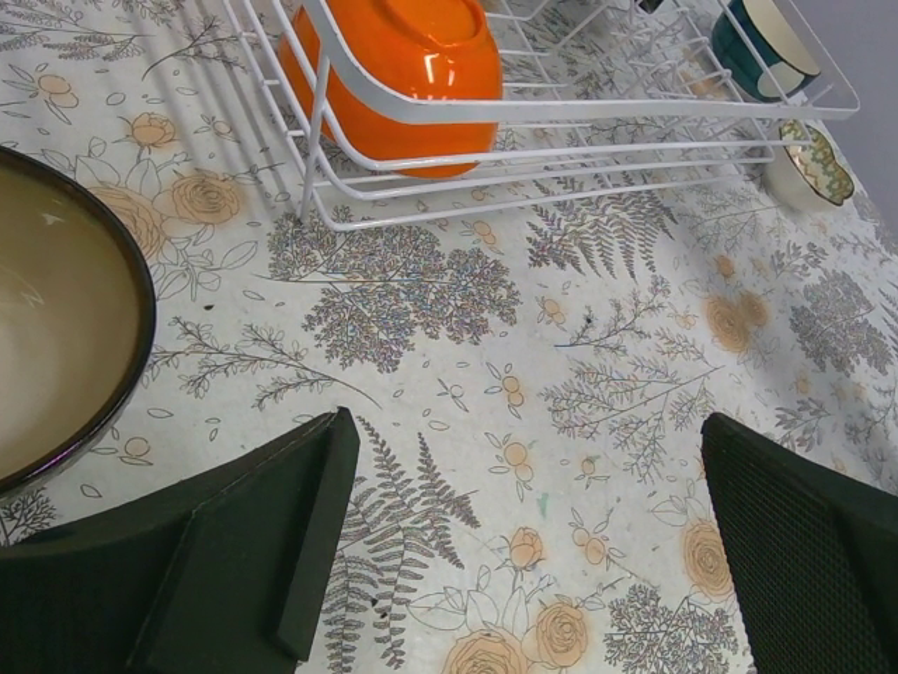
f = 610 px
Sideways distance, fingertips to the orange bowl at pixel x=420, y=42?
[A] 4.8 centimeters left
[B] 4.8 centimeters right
A
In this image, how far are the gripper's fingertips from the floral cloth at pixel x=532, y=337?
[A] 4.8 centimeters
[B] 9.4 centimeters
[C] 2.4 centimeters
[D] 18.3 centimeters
D
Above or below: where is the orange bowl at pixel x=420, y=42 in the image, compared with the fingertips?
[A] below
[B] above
B
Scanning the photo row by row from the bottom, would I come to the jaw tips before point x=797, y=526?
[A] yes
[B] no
B
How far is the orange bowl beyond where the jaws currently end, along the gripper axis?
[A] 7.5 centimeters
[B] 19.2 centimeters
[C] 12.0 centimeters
B
